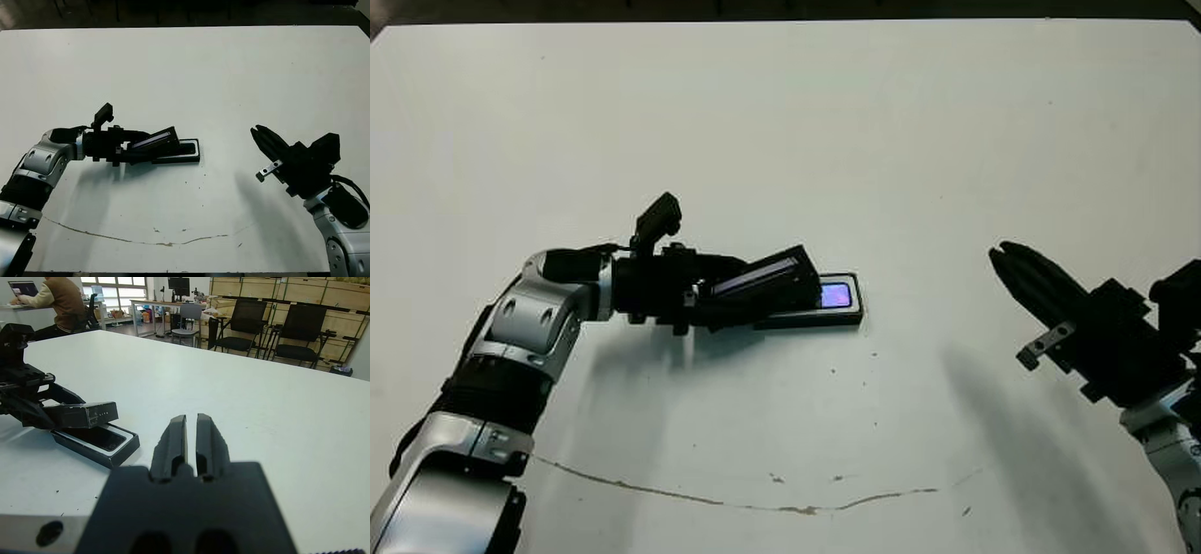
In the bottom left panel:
Before I pick it up, is the box at (116, 453) wider than 10 cm? True or false?
=> false
How long is it, the box at (116, 453)? A rough figure will do.
=> ~10 cm
